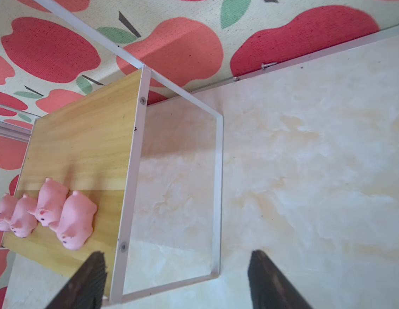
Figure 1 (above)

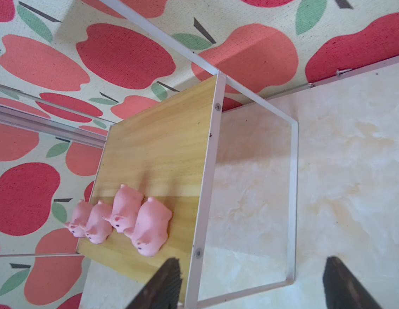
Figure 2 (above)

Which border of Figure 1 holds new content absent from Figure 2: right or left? right
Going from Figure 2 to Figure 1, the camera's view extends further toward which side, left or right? right
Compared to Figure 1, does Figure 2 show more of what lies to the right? no
